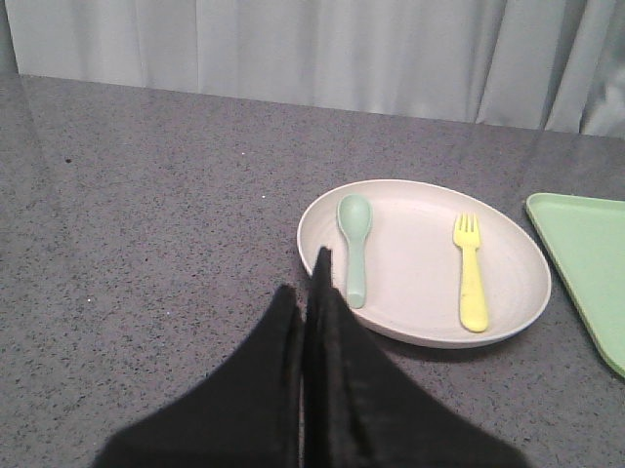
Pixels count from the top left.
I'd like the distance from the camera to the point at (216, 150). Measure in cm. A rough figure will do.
61
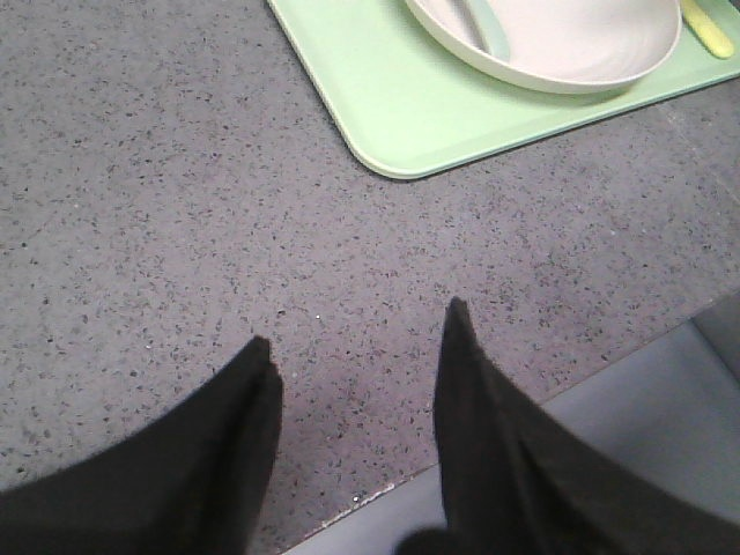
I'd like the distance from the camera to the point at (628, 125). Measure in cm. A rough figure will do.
40
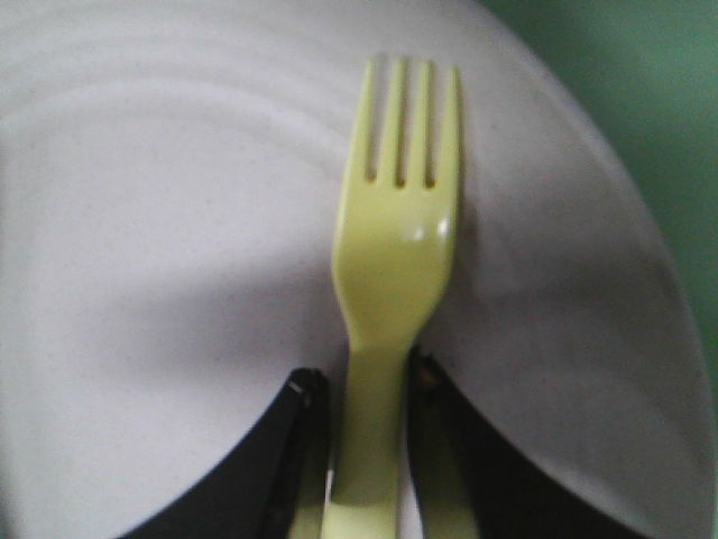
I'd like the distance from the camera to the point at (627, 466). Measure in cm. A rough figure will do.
12
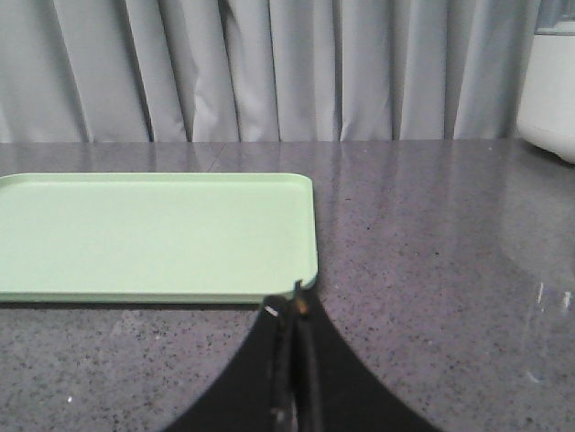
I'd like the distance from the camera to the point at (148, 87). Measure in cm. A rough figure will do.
72
